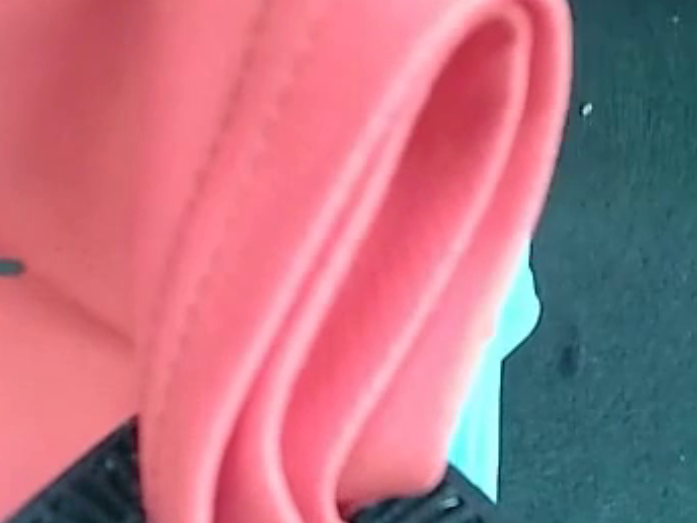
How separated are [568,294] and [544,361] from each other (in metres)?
0.016

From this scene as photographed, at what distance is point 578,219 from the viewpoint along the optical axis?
0.687ft

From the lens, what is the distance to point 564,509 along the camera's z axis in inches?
7.96

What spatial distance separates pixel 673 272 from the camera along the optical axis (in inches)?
8.57

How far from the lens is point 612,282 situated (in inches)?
8.35

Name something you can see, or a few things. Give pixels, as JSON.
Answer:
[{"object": "red shirt", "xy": [321, 232]}, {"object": "teal shirt", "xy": [513, 329]}]

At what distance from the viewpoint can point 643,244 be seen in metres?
0.216

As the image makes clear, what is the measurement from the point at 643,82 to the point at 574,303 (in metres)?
0.055

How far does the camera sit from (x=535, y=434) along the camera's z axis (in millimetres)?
201

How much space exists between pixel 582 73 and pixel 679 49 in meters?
0.027

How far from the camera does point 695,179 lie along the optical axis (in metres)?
0.221

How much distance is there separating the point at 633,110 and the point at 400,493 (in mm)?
142

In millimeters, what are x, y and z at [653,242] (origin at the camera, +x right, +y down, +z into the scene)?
(70, -4, 217)

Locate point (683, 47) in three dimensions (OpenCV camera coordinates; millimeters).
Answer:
(79, -50, 223)

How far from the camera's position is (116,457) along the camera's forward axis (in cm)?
10.8
